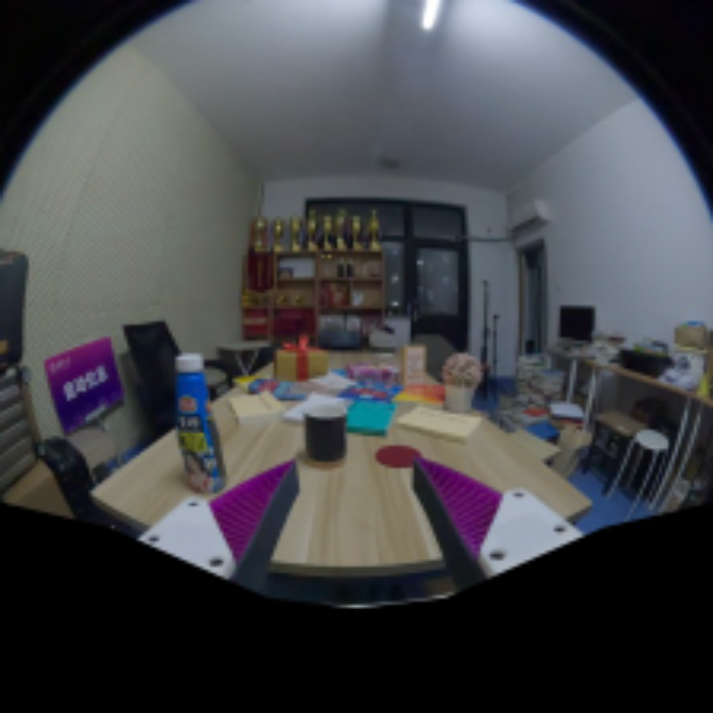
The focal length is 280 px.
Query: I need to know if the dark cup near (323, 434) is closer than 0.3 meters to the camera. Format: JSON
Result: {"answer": false}
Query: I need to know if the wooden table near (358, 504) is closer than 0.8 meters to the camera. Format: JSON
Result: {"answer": true}
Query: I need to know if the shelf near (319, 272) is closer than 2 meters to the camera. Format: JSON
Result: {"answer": false}
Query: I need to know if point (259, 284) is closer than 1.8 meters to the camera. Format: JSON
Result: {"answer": false}
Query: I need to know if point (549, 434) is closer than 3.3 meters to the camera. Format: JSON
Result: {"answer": true}
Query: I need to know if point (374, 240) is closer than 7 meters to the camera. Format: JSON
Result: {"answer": true}
